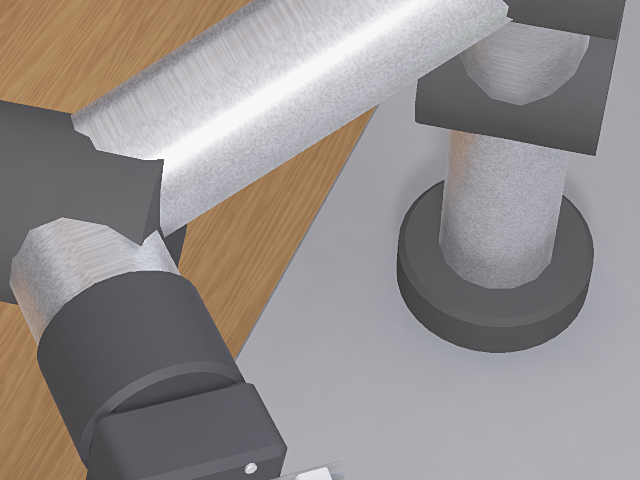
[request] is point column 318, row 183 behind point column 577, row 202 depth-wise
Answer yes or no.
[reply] yes
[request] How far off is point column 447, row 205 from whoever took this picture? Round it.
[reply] approximately 115 centimetres
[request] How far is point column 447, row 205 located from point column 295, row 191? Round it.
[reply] approximately 118 centimetres
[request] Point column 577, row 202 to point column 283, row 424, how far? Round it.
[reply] approximately 25 centimetres
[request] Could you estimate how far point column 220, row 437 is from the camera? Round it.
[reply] approximately 79 centimetres
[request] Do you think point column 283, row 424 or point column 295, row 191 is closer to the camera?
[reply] point column 283, row 424
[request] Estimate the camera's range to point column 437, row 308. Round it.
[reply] approximately 117 centimetres
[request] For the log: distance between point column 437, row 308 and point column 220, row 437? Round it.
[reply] approximately 39 centimetres
